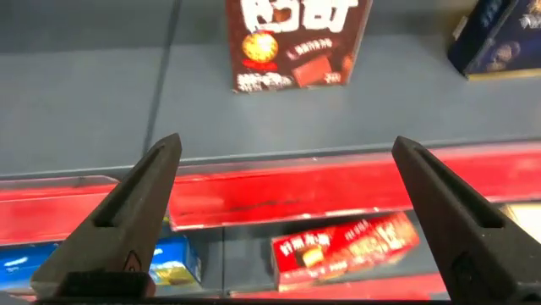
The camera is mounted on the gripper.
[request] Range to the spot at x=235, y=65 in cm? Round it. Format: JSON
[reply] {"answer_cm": 19}
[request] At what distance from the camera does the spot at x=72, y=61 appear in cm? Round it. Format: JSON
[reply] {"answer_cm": 23}
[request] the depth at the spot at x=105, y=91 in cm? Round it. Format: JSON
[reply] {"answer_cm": 21}
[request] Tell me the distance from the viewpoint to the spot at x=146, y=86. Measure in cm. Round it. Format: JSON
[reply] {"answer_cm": 21}
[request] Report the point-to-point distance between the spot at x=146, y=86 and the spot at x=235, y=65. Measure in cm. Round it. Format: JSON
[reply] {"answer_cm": 8}
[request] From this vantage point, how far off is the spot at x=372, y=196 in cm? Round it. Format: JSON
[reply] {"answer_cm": 19}
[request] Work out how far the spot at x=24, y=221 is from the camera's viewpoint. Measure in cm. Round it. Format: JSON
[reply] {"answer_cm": 18}
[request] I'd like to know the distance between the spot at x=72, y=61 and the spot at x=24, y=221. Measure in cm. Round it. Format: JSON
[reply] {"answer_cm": 13}
